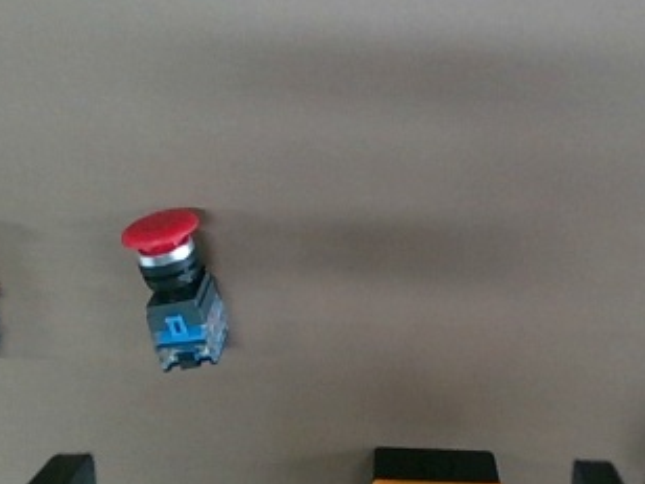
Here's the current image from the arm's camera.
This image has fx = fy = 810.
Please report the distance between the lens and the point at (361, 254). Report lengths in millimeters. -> About 440 mm.
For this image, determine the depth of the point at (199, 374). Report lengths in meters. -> About 0.473 m.
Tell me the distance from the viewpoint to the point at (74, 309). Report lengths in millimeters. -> Looks like 466 mm.
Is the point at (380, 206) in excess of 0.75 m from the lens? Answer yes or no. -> no
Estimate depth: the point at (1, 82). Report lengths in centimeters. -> Looks like 42.4 cm.
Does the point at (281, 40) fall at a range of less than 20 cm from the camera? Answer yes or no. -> no
